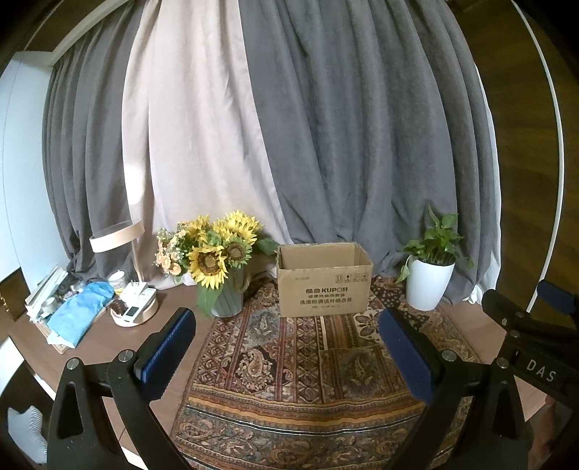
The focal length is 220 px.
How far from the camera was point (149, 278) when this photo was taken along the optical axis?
69.5 centimetres

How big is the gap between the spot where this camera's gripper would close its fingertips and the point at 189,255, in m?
0.346

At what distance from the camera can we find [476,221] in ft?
1.350

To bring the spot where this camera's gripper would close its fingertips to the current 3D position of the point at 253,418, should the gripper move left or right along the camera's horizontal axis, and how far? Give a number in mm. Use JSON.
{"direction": "left", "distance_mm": 56}

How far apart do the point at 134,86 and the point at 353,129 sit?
2.244 feet

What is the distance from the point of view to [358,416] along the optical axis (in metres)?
0.278

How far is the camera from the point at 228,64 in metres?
0.460

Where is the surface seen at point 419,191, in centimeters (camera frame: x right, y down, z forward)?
(35.9, -14.6, 51.4)

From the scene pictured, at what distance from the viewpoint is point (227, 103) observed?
0.472 m

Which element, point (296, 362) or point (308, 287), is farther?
point (308, 287)

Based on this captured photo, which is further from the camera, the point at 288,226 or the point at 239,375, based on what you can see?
the point at 288,226

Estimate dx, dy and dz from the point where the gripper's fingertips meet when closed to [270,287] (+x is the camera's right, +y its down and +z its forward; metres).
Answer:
(-0.051, 0.100, 0.562)

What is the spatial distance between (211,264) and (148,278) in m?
0.440

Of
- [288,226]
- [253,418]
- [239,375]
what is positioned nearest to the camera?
[253,418]

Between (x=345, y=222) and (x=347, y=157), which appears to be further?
(x=345, y=222)

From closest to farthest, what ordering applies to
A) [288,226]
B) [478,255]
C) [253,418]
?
1. [253,418]
2. [478,255]
3. [288,226]

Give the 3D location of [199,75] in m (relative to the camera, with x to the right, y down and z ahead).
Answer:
(-0.242, -0.471, 0.448)

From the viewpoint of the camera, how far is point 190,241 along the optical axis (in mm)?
451

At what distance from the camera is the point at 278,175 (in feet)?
1.999

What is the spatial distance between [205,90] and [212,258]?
1.486 ft

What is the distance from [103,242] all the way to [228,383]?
1.455ft

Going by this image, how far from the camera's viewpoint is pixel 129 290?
1.925ft

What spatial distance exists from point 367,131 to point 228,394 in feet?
2.166

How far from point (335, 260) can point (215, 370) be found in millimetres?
438

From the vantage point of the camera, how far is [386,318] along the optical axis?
98 mm

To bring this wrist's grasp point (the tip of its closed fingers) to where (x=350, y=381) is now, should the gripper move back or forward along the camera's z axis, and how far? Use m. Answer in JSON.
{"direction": "forward", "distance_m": 0.222}

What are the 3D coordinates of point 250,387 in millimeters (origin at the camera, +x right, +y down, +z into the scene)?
(-69, 271, 356)
